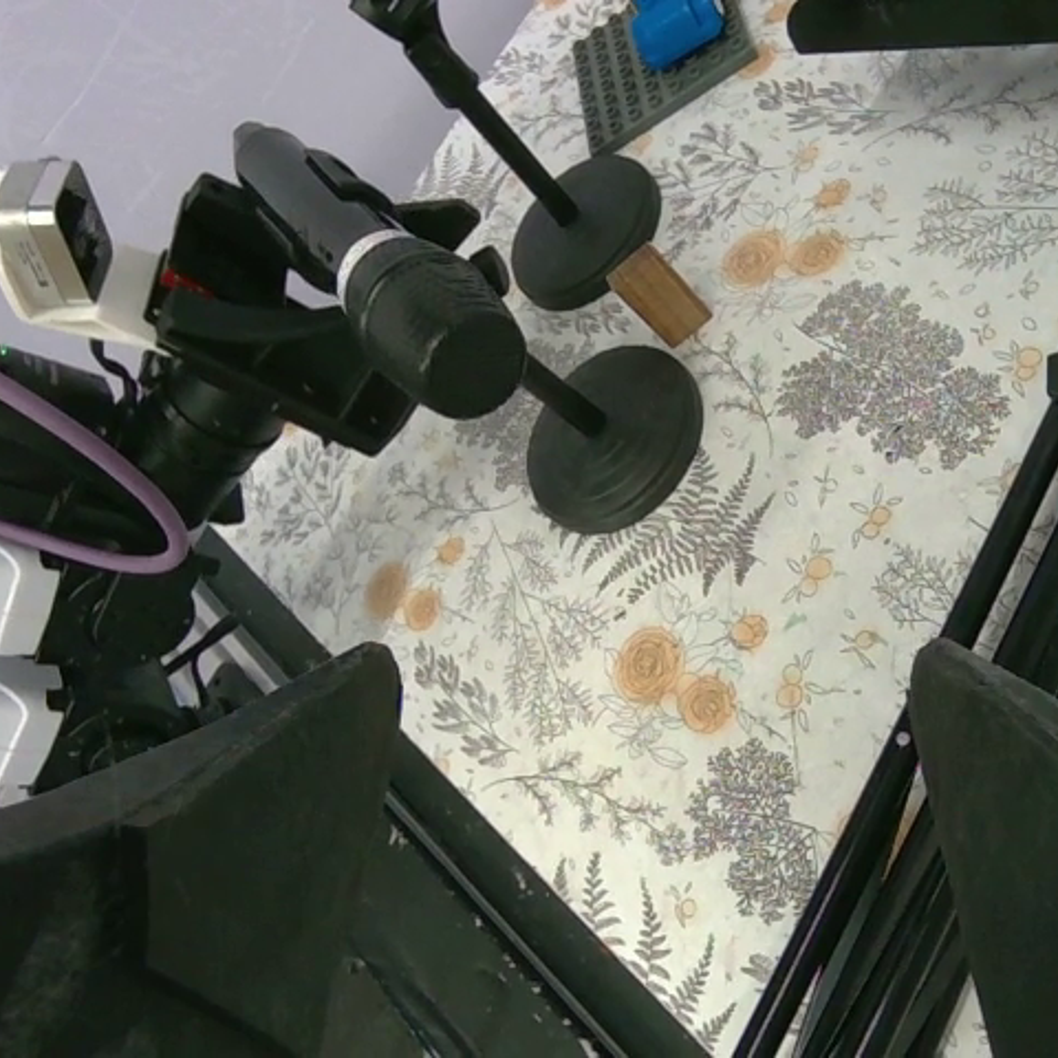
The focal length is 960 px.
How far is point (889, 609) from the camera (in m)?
0.415
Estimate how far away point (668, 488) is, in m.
0.506
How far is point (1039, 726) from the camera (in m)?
0.103
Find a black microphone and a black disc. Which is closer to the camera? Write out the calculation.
Black microphone: pixel (433, 320), depth ~ 28.5 cm
Black disc: pixel (600, 479), depth ~ 51.9 cm
Comparison: 28.5 < 51.9
Closer to the camera: black microphone
